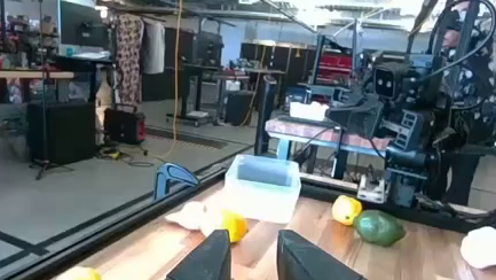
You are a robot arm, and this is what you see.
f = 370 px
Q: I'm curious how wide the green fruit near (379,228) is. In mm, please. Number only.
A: 49
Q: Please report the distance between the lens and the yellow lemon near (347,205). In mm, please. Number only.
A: 631
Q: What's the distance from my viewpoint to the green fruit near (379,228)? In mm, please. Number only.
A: 565
